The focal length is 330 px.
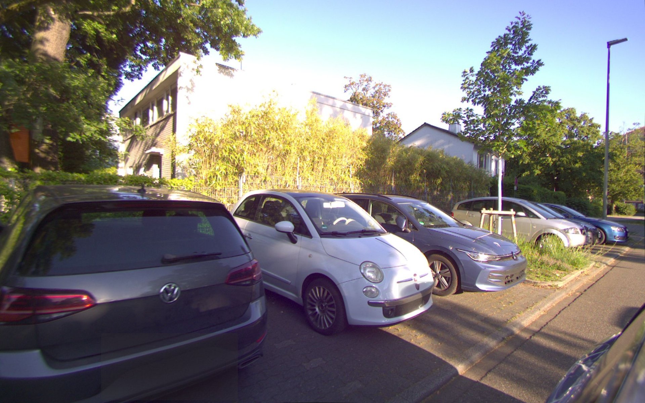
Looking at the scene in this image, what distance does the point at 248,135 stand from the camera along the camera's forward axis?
29.9 ft

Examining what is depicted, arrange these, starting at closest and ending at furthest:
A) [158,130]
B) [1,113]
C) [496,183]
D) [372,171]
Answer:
[1,113] < [372,171] < [158,130] < [496,183]

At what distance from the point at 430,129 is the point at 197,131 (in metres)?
26.6

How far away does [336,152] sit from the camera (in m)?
11.0

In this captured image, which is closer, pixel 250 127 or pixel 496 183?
pixel 250 127

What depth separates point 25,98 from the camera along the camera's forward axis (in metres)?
7.46

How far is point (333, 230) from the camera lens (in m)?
3.82

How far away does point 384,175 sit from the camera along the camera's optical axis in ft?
45.6

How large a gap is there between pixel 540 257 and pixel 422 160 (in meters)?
7.86

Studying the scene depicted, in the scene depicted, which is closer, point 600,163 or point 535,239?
point 535,239

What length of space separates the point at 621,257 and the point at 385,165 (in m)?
7.57

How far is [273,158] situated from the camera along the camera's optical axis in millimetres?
9951

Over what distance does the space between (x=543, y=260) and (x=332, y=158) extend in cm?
695

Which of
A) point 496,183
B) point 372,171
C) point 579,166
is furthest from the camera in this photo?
point 579,166

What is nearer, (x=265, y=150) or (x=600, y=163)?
(x=265, y=150)

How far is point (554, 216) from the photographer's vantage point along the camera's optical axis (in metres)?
9.61

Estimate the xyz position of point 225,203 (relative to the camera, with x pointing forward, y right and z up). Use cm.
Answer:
(269, -74, -4)

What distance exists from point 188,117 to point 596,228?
1273 centimetres

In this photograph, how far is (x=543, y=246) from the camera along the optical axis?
26.9 ft

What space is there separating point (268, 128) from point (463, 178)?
40.5 ft

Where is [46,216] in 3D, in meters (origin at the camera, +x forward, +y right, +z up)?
(1.84, -1.50, -0.10)

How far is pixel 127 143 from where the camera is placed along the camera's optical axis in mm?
20250

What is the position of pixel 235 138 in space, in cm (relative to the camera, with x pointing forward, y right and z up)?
(914, -227, 157)
